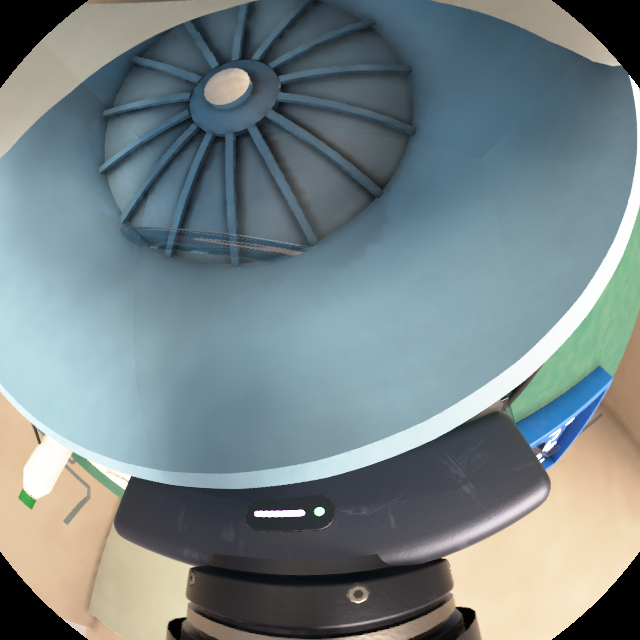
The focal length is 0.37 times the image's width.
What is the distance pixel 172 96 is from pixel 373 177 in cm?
16.1

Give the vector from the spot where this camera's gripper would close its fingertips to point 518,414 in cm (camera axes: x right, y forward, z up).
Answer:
(35.8, 14.2, -16.2)

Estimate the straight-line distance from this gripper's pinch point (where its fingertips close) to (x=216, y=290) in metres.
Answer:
0.065

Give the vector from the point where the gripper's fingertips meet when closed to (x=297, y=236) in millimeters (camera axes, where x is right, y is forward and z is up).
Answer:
(-9, 4, 63)

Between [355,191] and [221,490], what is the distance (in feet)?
0.554

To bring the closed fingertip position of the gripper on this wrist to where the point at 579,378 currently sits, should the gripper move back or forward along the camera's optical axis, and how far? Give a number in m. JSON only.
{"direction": "forward", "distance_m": 0.134}

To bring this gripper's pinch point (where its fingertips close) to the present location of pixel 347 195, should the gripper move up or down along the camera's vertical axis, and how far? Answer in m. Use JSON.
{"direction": "up", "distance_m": 0.090}

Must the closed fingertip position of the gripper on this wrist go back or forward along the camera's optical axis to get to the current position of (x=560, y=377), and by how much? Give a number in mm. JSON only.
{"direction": "forward", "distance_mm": 116}

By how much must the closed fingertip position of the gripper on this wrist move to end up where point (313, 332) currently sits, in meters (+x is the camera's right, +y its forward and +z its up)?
(0.005, -0.103, 0.003)

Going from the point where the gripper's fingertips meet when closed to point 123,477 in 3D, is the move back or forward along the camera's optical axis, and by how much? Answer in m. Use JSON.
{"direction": "forward", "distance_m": 0.212}

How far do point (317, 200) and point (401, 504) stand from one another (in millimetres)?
161

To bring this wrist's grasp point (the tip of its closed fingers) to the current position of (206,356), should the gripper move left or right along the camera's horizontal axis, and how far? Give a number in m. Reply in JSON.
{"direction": "left", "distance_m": 0.023}

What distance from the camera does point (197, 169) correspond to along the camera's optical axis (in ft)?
0.398

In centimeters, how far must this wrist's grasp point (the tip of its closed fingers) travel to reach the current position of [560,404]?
53.2

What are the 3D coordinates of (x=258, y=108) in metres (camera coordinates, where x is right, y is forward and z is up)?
(-0.039, 0.106, 0.135)

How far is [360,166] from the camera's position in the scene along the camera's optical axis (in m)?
0.136

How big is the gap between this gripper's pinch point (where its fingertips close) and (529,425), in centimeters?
45.3

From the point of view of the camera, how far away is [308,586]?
19 millimetres

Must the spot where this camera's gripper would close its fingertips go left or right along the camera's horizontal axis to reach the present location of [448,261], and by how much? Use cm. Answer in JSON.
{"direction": "right", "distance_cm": 3.2}

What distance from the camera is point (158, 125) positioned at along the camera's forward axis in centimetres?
10.0
